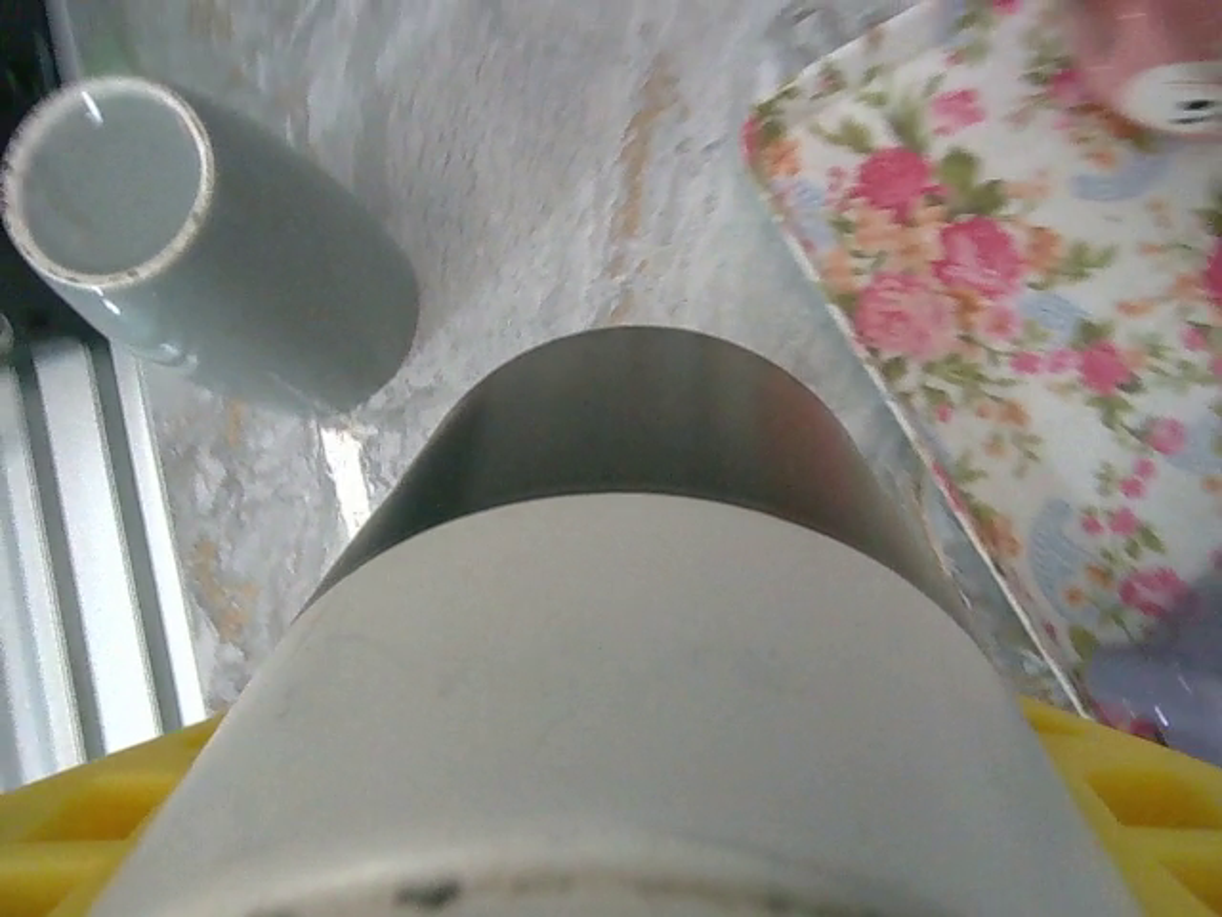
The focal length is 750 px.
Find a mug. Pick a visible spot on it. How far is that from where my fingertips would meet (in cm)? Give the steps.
Where the fingertips would meet: pixel (621, 741), depth ≈ 9.3 cm
Mug: pixel (197, 239), depth ≈ 17.0 cm
Forward = object depth - fingertip depth = 17.0 - 9.3 = 7.7 cm
Right of the fingertips ≈ -9.7 cm
Down from the fingertips ≈ -8.6 cm
Distance = √(forward² + right² + down²) = √(7.7² + (-9.7)² + (-8.6)²) = 15.1 cm
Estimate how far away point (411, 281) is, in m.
0.266
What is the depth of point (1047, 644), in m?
0.241
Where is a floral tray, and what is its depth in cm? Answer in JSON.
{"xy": [1012, 249], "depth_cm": 25.4}
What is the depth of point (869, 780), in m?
0.052
